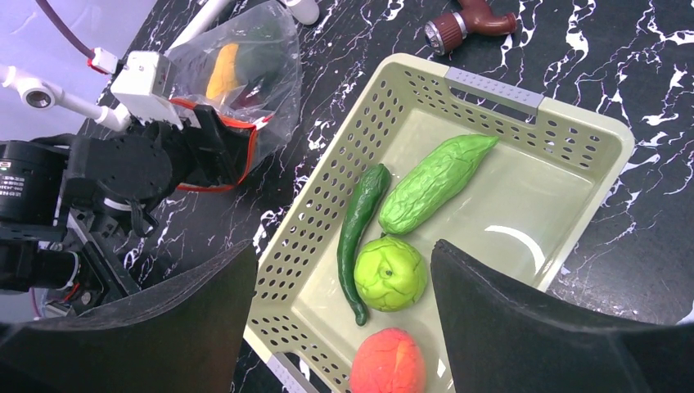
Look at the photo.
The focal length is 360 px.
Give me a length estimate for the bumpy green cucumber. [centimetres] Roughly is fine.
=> It's about 13 cm long.
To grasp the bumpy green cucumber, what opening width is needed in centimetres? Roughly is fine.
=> About 4 cm.
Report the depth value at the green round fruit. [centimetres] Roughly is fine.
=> Somewhere near 29 cm.
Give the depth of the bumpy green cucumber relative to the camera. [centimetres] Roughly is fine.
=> Close to 32 cm.
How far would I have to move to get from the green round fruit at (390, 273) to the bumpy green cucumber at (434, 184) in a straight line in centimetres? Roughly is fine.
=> Roughly 9 cm in a straight line.
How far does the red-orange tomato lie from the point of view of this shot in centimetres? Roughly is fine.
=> The depth is 28 cm.
